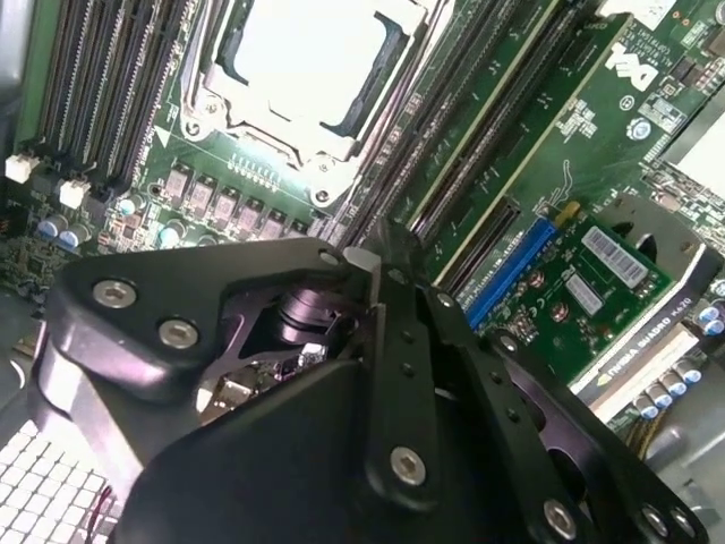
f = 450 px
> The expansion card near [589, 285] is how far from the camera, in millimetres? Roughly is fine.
about 148 millimeters
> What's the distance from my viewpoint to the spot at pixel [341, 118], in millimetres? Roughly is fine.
about 164 millimeters
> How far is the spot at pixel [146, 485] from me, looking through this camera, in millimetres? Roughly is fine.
about 53 millimeters
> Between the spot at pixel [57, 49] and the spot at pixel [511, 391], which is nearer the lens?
the spot at pixel [511, 391]
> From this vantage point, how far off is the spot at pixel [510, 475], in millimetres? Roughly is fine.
about 71 millimeters
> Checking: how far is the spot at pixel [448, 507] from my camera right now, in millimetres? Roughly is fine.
about 67 millimeters
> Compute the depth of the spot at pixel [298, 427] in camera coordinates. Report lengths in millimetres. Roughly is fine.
about 70 millimeters
